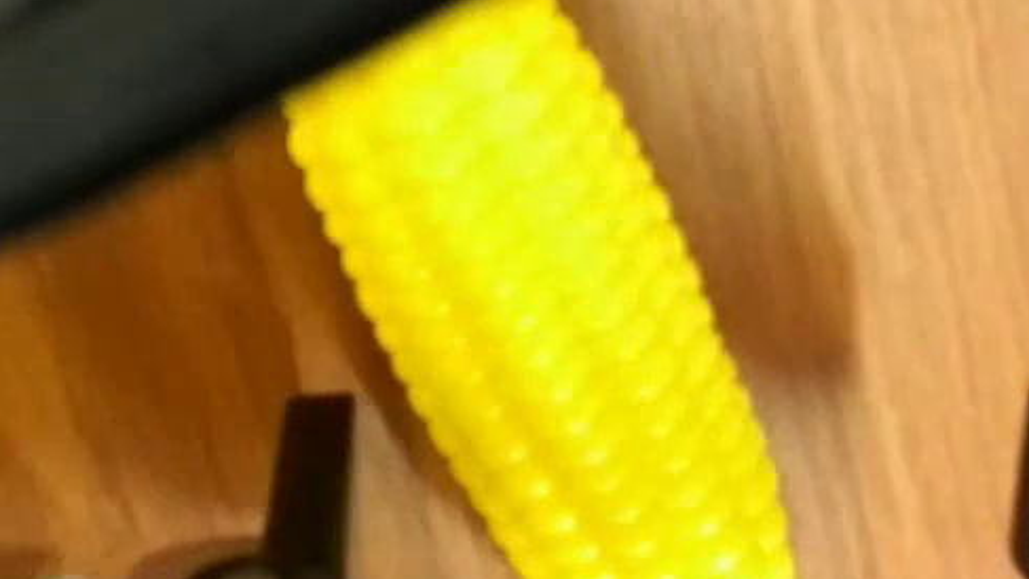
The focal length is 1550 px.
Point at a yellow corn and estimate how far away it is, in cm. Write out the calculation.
Location: (461, 142)
Edges: (430, 430), (702, 294)
Size in pixels = sqrt((702 - 430)**2 + (430 - 294)**2) = 304 px
Actual size ~ 3.2 cm
Distance from the camera = focal length * actual size / size in pixels = 1550 * 3.2 / 304 = 16.3 cm
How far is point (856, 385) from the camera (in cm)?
19.5
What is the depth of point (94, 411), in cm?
16.9
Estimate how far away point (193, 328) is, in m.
0.170
